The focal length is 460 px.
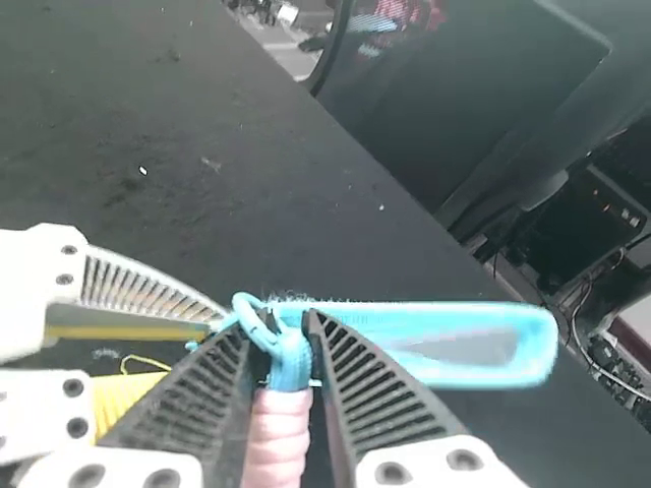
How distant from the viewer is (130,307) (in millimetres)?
159

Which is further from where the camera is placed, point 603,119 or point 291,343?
point 603,119

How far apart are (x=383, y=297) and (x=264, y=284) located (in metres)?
0.11

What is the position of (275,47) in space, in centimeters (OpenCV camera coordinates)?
(-19.6, -83.8, 202.3)

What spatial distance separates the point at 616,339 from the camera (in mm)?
1735

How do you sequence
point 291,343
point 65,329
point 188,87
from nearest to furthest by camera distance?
point 291,343 < point 65,329 < point 188,87

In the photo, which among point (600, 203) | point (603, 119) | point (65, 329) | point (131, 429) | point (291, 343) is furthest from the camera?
point (600, 203)

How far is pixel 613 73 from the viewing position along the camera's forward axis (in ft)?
2.19

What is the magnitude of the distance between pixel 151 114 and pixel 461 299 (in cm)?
36.8

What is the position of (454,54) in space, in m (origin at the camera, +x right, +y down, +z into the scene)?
(0.209, -0.287, 0.720)

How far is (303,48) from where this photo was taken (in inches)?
82.54

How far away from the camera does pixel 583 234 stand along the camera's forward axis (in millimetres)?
1634

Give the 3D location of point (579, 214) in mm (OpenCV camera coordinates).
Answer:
(904, -86, 1614)

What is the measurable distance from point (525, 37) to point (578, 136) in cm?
21.9

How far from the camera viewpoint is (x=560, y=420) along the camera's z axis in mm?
410

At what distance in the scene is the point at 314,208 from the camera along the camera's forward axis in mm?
470

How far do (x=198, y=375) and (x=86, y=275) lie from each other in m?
0.08

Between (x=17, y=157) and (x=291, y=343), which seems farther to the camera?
(x=17, y=157)

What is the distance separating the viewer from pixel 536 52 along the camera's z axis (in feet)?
2.09

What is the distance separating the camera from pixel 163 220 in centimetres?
39.9

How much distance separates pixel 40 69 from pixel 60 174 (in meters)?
0.15

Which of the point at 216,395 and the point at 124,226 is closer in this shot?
the point at 216,395

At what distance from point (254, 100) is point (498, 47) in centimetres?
37.3
